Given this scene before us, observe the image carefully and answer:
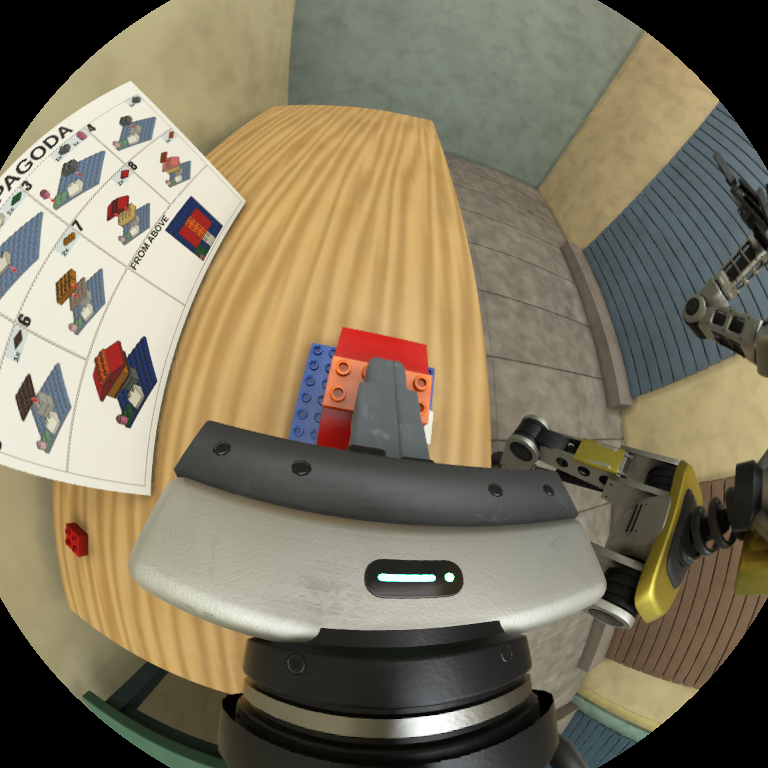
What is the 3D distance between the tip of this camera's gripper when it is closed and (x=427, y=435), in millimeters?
106

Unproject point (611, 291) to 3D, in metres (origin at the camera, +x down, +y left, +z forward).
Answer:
(-0.685, -1.684, 1.364)

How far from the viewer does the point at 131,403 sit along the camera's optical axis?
171mm

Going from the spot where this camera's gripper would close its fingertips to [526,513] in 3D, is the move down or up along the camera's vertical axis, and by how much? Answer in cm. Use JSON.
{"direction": "down", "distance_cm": 4.0}

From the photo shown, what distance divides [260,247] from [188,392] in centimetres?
20.3

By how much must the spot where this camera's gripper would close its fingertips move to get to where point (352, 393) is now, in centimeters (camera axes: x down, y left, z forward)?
(1.1, 1.8, 0.1)

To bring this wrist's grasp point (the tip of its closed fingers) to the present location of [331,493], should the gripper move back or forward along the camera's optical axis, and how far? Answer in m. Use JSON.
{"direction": "back", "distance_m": 0.099}

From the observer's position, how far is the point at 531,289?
1.42 meters

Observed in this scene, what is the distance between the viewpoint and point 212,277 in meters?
0.26

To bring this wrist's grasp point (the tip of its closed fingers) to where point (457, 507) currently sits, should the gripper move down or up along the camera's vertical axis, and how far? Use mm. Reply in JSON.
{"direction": "down", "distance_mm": 35}

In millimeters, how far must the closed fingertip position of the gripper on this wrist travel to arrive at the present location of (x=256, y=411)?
147

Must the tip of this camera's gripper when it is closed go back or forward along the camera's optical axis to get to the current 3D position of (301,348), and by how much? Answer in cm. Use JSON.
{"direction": "forward", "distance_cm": 10.5}

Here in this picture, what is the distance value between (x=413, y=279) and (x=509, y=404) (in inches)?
39.84

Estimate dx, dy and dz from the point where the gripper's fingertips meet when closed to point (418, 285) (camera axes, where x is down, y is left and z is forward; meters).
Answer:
(-0.116, -0.043, 0.156)

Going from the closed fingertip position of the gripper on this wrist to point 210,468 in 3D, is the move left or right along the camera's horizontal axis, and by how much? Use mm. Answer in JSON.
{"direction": "left", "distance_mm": 39}

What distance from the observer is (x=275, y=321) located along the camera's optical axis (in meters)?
0.26

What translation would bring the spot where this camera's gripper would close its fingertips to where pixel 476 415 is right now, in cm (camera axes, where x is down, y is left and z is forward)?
(3.9, -9.9, 11.7)

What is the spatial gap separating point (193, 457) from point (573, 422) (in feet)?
5.18

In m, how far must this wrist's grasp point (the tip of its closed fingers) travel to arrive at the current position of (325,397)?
0.04

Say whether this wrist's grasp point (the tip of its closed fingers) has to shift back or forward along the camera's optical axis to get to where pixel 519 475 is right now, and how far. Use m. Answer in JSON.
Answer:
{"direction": "back", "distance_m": 0.083}
